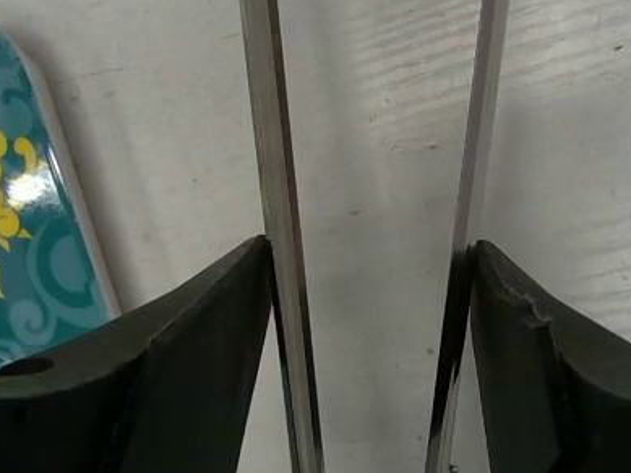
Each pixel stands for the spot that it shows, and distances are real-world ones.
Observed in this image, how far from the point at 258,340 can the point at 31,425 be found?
0.277 ft

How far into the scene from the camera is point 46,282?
213 mm

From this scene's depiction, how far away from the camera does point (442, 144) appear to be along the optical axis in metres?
0.170

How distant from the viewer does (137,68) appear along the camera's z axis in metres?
0.193

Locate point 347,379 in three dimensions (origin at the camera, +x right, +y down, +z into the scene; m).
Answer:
(0.010, 0.042, 0.192)

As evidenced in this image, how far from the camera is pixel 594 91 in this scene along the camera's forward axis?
155 millimetres

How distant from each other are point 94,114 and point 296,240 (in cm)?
7.3

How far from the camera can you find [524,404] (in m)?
0.088

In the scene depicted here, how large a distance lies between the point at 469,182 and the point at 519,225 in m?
0.018

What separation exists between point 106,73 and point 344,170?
79 millimetres

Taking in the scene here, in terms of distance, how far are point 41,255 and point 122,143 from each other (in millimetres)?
45

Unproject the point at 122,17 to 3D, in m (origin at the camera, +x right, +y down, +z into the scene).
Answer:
(-0.057, -0.065, 0.191)

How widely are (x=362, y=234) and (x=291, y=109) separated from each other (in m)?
0.041

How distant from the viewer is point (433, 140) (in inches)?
6.71

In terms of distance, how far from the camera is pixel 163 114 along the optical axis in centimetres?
19.3

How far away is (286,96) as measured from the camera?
0.594ft

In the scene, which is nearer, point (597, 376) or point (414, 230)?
point (597, 376)

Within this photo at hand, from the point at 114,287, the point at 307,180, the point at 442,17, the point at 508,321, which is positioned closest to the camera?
the point at 508,321

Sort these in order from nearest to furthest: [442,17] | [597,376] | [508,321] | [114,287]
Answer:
[597,376] → [508,321] → [442,17] → [114,287]

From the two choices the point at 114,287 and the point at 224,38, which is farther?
the point at 114,287

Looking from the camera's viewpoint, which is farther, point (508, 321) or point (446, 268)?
point (446, 268)

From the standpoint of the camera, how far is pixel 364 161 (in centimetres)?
17.8

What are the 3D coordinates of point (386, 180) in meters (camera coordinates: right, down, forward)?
(0.020, -0.016, 0.177)
